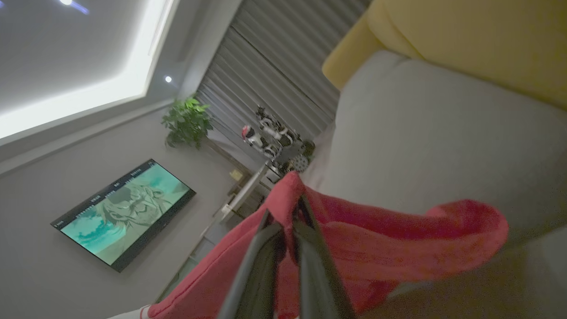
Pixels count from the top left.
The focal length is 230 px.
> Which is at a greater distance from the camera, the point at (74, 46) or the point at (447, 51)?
The point at (74, 46)
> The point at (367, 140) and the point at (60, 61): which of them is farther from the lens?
The point at (60, 61)
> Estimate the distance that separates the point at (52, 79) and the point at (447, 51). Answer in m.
3.0 metres
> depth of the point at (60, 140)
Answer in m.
2.4 metres
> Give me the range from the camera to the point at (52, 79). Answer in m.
2.1 metres
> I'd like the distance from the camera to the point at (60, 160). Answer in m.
2.3 metres
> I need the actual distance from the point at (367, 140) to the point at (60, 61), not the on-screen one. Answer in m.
2.8 metres
